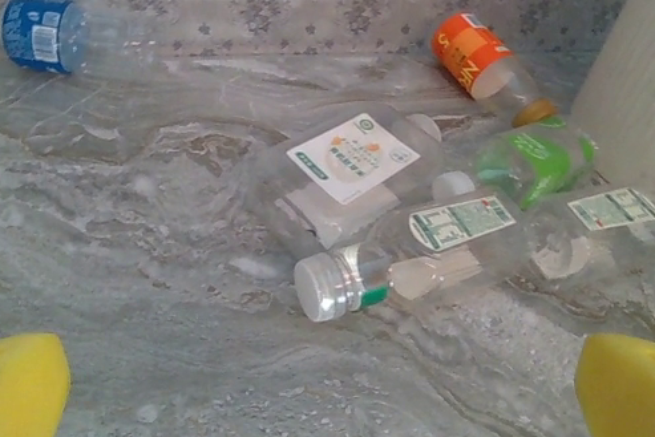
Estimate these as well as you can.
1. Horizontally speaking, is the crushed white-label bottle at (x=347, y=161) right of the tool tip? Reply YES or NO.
YES
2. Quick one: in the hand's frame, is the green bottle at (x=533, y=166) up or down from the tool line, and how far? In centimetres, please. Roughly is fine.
Down: 10 centimetres
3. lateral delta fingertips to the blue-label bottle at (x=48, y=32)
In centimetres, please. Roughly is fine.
Left: 23 centimetres
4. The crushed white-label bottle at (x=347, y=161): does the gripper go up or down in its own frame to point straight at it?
Down
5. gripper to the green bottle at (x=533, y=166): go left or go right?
Right
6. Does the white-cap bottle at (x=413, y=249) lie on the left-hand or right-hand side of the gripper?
Right
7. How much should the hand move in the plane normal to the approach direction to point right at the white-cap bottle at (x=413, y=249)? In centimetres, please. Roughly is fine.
Right: 6 centimetres, then down: 11 centimetres
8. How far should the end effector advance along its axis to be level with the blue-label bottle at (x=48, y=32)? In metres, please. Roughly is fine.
Approximately 0.37 metres
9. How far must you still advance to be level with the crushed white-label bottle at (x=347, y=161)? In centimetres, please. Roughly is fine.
Approximately 28 centimetres
